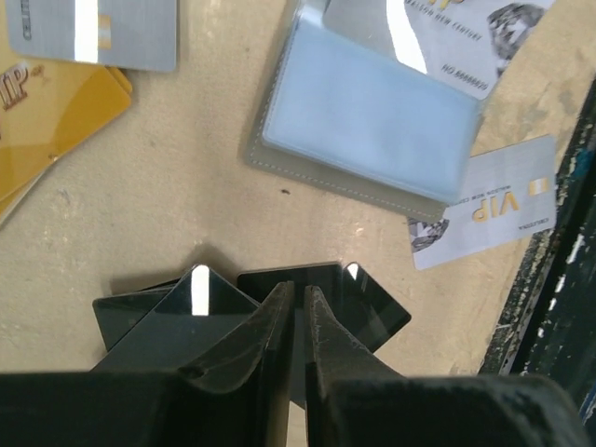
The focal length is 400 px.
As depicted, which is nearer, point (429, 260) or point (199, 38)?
point (199, 38)

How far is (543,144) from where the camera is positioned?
201 millimetres

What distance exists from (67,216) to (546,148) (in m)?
0.235

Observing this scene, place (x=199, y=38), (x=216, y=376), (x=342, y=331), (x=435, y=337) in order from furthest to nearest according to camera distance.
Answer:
1. (x=435, y=337)
2. (x=199, y=38)
3. (x=342, y=331)
4. (x=216, y=376)

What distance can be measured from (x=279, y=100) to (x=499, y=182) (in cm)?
12.4

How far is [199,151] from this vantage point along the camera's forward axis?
0.178 metres

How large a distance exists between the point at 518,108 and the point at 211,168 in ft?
0.498

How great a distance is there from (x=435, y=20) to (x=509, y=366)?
218mm

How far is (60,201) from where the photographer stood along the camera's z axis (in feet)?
0.582

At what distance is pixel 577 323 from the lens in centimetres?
24.2

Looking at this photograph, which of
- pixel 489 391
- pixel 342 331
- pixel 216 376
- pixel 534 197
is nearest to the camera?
pixel 489 391

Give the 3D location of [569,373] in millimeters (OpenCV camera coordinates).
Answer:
(182, 101, 256)

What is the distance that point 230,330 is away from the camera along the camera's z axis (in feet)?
0.646

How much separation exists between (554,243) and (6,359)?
0.298m

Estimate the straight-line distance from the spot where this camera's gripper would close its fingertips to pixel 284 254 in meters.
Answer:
0.054

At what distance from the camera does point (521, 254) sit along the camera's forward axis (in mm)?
223

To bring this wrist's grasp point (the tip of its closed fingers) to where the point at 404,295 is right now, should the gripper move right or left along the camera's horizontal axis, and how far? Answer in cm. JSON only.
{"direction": "right", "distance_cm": 5.9}

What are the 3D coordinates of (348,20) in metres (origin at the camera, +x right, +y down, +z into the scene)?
(0.020, -0.080, 0.157)

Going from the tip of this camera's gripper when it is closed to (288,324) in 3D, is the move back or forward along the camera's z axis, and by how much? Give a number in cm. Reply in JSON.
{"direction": "back", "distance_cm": 3.5}

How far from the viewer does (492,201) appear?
0.208 meters

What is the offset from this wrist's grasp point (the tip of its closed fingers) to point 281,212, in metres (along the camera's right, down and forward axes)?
(-0.008, -0.031, 0.045)

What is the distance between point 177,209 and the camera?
18.6 centimetres

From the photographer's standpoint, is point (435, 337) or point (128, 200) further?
point (435, 337)

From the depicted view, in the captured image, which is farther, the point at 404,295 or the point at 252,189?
the point at 404,295

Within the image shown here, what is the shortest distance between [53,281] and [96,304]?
0.024 metres

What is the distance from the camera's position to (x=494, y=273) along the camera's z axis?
225 millimetres

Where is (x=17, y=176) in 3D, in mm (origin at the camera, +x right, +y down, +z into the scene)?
(-109, -18, 160)
